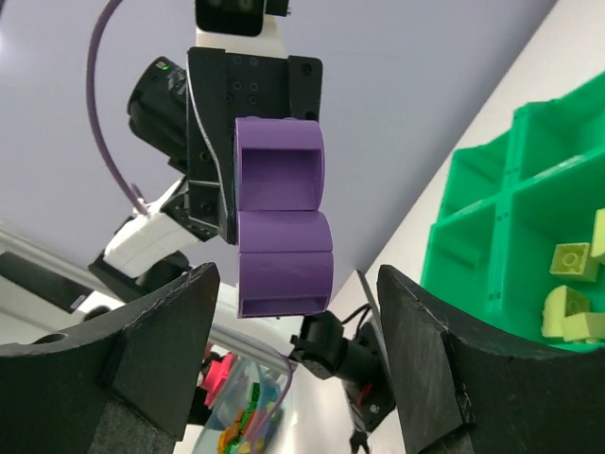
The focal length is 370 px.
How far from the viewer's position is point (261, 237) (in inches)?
4.85

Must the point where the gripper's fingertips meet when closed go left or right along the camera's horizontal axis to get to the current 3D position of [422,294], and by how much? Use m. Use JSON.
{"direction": "right", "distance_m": 0.038}

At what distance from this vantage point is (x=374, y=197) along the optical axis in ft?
2.71

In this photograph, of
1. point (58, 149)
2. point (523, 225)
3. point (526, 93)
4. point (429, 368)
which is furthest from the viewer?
point (58, 149)

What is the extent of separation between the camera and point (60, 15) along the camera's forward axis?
0.69 m

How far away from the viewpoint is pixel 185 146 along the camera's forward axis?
0.993ft

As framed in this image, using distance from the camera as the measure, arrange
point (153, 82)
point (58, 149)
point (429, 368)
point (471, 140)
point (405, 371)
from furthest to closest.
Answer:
point (58, 149), point (471, 140), point (153, 82), point (405, 371), point (429, 368)

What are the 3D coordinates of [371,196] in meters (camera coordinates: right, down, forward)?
(0.136, -0.064, 0.825)

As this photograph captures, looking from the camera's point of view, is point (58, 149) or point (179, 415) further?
point (58, 149)

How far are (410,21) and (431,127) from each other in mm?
210

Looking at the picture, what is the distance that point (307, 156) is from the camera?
0.454 ft

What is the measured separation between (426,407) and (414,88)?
767 millimetres

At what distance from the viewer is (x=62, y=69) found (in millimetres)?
721

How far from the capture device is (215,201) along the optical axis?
0.718 feet

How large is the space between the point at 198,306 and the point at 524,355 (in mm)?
95

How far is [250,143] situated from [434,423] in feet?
0.33

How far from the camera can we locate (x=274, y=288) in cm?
12.3

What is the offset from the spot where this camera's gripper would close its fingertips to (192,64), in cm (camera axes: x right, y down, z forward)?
(-6.0, -10.7, 5.4)

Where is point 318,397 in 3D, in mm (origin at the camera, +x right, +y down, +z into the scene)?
(16, 346, 739)

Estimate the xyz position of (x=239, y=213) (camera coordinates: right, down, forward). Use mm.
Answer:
(-25, -4, 132)

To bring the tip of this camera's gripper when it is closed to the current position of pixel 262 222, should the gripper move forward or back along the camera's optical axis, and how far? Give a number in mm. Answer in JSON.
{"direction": "back", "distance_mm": 22}

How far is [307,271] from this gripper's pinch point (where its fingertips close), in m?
0.03

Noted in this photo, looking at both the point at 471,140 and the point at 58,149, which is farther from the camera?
the point at 58,149

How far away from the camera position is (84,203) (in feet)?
2.67

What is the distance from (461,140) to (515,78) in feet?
0.46

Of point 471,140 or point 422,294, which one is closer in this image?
point 422,294

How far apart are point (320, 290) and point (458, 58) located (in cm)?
76.8
